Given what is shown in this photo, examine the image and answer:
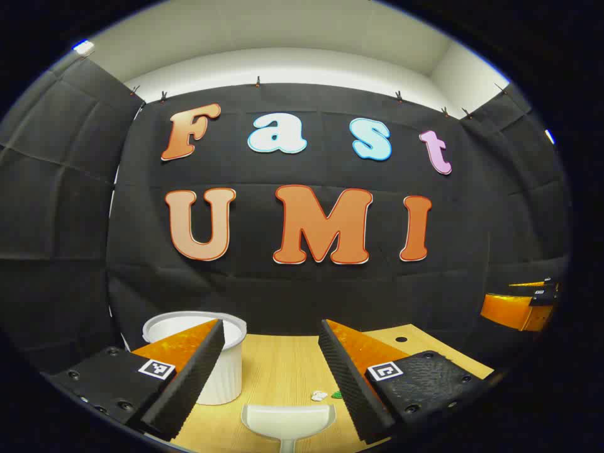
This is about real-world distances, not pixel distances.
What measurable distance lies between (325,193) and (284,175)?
126 millimetres

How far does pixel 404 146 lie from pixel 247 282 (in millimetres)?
712

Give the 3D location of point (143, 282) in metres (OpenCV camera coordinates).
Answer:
(-0.498, 0.207, 0.466)

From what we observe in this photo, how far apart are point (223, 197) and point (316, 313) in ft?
1.529

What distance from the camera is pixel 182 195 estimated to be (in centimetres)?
49.2

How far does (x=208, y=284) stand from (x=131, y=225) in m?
0.339

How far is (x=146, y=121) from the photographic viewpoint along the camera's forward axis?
48.8cm

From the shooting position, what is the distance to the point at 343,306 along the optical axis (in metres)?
0.551

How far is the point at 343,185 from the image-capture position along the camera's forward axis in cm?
54.3

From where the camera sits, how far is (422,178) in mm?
581

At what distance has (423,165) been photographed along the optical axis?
1.917 feet

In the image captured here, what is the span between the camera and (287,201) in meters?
0.521

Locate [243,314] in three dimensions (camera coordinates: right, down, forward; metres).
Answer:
(-0.161, 0.293, 0.513)

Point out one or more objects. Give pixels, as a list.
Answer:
- white dustpan [288, 420]
- wooden desktop [280, 358]
- white ribbed garbage bin [228, 371]

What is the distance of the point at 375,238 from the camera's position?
55.6 cm
